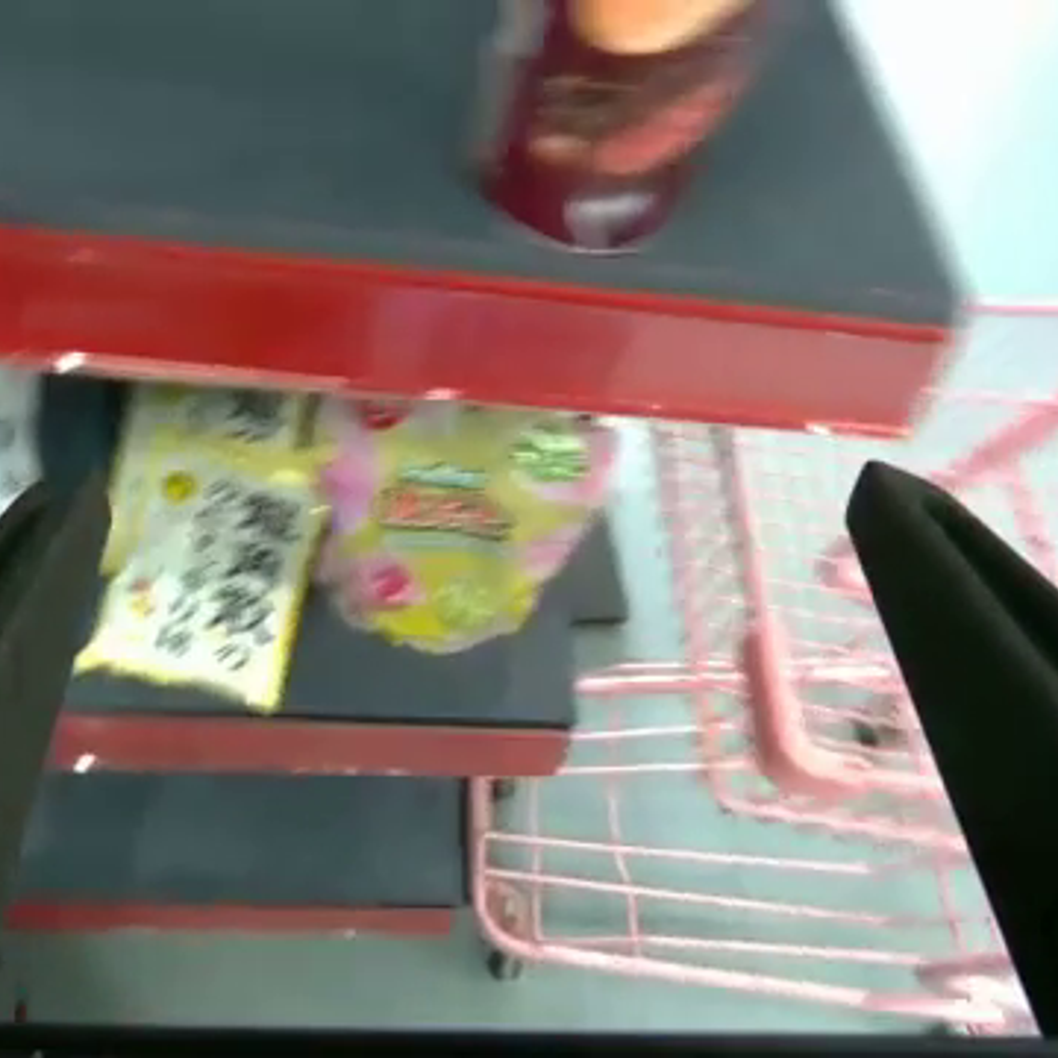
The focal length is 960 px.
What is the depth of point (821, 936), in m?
1.10
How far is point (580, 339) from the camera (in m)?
0.30
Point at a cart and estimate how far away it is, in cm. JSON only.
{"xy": [733, 856], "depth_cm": 113.3}
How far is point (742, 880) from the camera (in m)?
1.12
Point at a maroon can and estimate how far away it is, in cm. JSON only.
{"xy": [615, 72], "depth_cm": 23.9}
